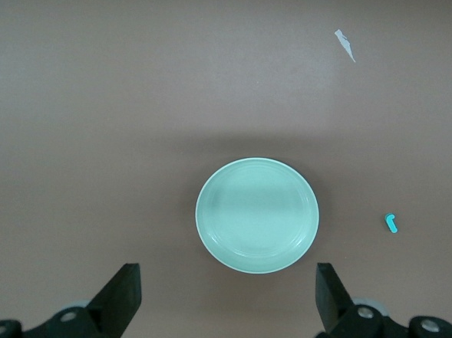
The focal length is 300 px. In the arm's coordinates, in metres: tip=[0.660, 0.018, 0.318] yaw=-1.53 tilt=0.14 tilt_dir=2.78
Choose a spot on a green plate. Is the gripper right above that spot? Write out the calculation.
Green plate: at (258, 209)
Spot straight below the gripper: (252, 152)
Offset right in the image: about 0.008 m
Offset up in the image: about -0.096 m
Image right, in the arm's axes = (cos(yaw), sin(yaw)) = (cos(-1.53), sin(-1.53)) = (0.041, -0.999)
Image up, in the arm's axes = (-sin(yaw), cos(yaw)) = (0.999, 0.041)
Move = offset right * image right + offset up * image up = 0.008 * (0.041, -0.999) + (-0.096) * (0.999, 0.041) = (-0.096, -0.012) m
Target = tip + move = (0.660, 0.018) + (-0.096, -0.012) = (0.564, 0.006) m
Distance to move = sqrt((-0.096)^2 + (-0.012)^2) = 0.097 m
Lined up (within 0.02 m)? 0.097 >= 0.02, so no
